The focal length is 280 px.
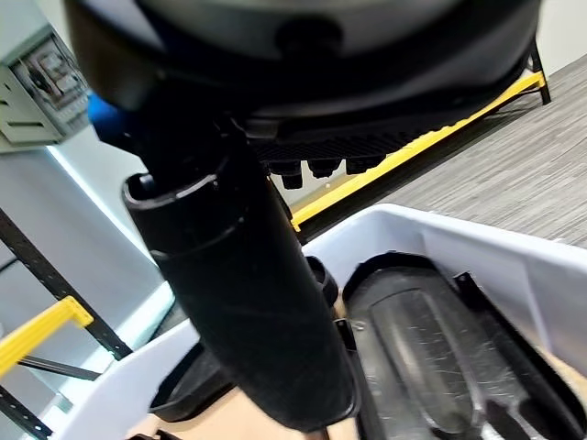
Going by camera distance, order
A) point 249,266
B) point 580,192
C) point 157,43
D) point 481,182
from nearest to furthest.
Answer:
point 157,43, point 249,266, point 580,192, point 481,182

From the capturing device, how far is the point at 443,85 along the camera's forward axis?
5.0 centimetres

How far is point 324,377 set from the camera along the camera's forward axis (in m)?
0.087

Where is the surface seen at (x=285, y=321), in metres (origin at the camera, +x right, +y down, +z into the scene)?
(-0.002, 0.025, 0.076)

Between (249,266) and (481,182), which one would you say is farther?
(481,182)

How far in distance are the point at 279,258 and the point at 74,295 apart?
950 millimetres

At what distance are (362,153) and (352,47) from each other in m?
0.030

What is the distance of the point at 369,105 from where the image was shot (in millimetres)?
53

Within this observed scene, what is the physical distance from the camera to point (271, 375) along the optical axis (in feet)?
0.271

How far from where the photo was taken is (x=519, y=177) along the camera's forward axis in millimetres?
1160

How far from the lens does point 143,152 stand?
0.201 ft

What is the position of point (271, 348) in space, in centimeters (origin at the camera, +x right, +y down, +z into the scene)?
(-0.6, 3.4, 7.8)

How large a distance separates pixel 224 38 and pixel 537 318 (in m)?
0.262

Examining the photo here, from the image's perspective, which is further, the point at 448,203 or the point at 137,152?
the point at 448,203

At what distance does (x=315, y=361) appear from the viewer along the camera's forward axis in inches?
3.29

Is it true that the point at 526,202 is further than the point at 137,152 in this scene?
Yes

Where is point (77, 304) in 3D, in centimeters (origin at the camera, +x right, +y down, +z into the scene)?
(-59.5, 21.2, 76.9)

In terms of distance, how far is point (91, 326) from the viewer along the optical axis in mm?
786

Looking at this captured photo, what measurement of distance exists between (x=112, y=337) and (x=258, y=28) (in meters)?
1.003

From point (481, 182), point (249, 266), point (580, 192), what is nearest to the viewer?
point (249, 266)

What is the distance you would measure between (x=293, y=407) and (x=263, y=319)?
3.8 cm

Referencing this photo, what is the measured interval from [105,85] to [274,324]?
2.60 inches

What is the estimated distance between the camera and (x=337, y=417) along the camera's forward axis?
9.4 cm
